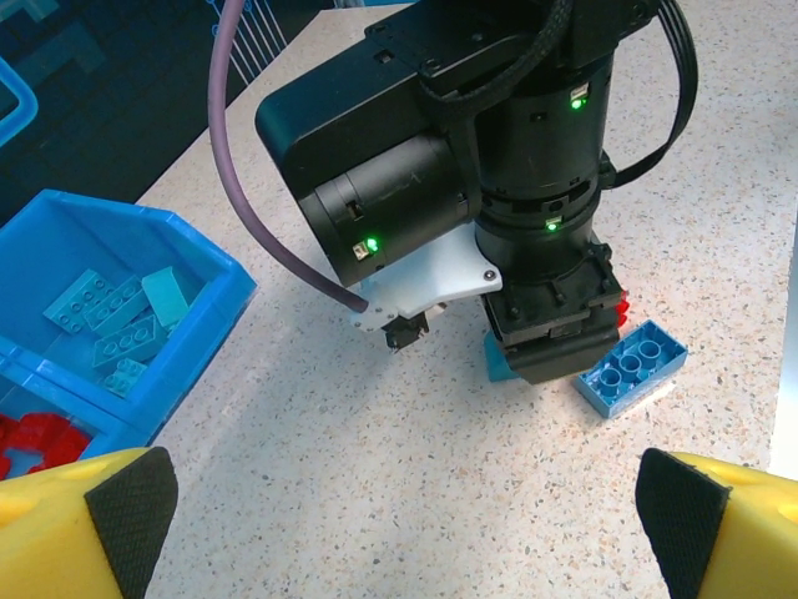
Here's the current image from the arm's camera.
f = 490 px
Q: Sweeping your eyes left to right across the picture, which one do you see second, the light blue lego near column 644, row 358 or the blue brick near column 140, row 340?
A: The light blue lego
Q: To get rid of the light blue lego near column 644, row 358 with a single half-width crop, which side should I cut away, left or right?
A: Right
